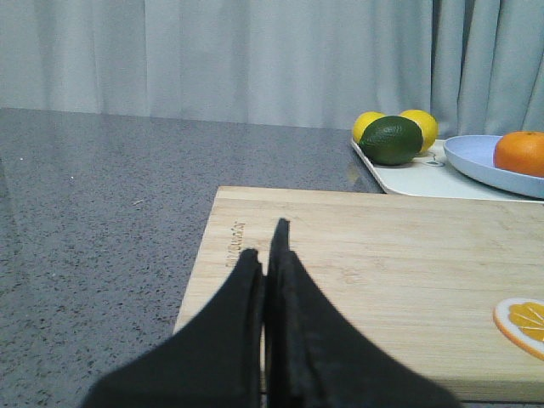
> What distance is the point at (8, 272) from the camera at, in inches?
The camera sees the point at (8, 272) at a depth of 11.3 inches.
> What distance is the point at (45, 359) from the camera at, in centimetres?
In camera coordinates, the point at (45, 359) has a depth of 21.6 centimetres.
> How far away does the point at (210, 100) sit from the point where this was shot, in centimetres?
The camera sees the point at (210, 100) at a depth of 77.0 centimetres.
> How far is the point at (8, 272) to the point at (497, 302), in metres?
The straight-line distance between the point at (8, 272) and the point at (497, 302) is 0.322 metres.
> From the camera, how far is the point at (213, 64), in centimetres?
The camera sees the point at (213, 64) at a depth of 74.4 centimetres.
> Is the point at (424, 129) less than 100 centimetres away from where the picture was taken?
Yes
